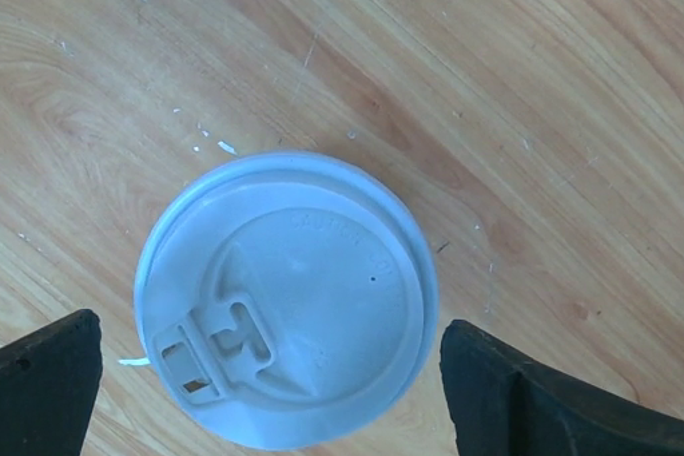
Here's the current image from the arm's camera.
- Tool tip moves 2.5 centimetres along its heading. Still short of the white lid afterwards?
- no
